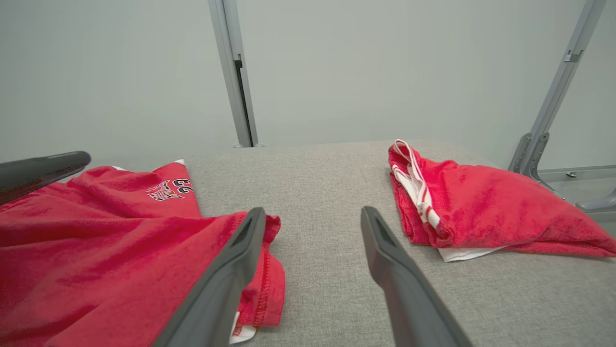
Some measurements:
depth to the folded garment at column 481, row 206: 23 cm.
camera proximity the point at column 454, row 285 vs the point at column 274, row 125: The point at column 454, row 285.
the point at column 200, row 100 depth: 72 cm.
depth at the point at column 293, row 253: 22 cm.
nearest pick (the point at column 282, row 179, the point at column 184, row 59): The point at column 282, row 179.
